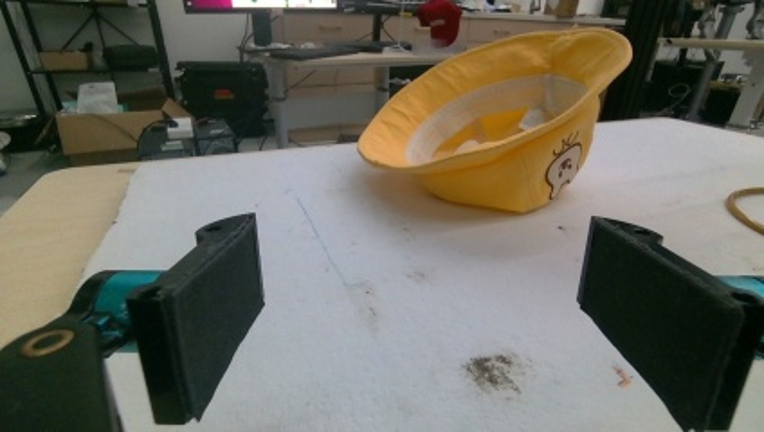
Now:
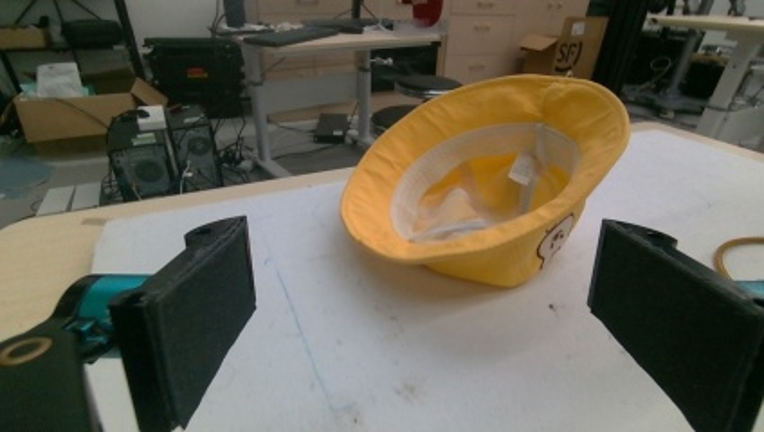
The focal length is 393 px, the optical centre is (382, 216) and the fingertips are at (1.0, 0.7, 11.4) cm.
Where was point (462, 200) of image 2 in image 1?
[472, 144]
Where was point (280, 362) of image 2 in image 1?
[297, 254]
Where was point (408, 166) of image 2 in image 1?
[422, 120]
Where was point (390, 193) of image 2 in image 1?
[405, 141]
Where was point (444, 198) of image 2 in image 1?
[456, 149]
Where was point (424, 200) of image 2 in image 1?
[437, 154]
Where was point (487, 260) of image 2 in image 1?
[496, 180]
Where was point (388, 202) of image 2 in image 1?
[403, 148]
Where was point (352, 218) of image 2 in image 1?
[369, 151]
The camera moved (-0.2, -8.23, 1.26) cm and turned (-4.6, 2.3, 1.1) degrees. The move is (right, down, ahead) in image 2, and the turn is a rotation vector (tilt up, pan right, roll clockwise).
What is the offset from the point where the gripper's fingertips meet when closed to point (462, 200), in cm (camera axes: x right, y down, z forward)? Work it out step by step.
In image 1: (472, 144)
Lens distortion: small
With the camera's turn undone = (472, 144) rotated by (4.6, -2.3, -1.1) degrees = (455, 110)
Disparity in y = 110 - 200 = -90 px
Pixels from centre = 110 - 216 = -106 px
Depth = (focal length × move down - pixels from centre × move ahead) / disparity = (393 × (-8.23) - (-106) × 1.26) / (-90) = (-3234.39 - (-133.56)) / (-90) = -3100.83 / (-90) = 34.5 cm
Right of the camera = (x - centre x) × depth / focal length = (462 - 382) × 34.5 / 393 = 7.0 cm
Down from the camera = (y - centre y) × depth / focal length = (200 - 216) × 34.5 / 393 = -1.4 cm
From the fingertips = (right, down, depth) - fingertips = (7.0, -1.4, 34.5) - (1.0, 0.7, 11.4) = (6.0, -2.1, 23.1) cm
Between the fingers? no
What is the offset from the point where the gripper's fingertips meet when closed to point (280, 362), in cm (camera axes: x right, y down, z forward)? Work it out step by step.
In image 1: (297, 254)
Lens distortion: small
With the camera's turn undone = (297, 254) rotated by (4.6, -2.3, -1.1) degrees = (281, 224)
Disparity in y = 224 - 362 = -138 px
Pixels from centre = 224 - 216 = 8 px
Depth = (focal length × move down - pixels from centre × move ahead) / disparity = (393 × (-8.23) - 8 × 1.26) / (-138) = (-3234.39 - 10.08) / (-138) = -3244.47 / (-138) = 23.5 cm
Right of the camera = (x - centre x) × depth / focal length = (280 - 382) × 23.5 / 393 = -6.1 cm
Down from the camera = (y - centre y) × depth / focal length = (362 - 216) × 23.5 / 393 = 8.7 cm
From the fingertips = (right, down, depth) - fingertips = (-6.1, 8.7, 23.5) - (1.0, 0.7, 11.4) = (-7.1, 8.0, 12.1) cm
Between the fingers? no
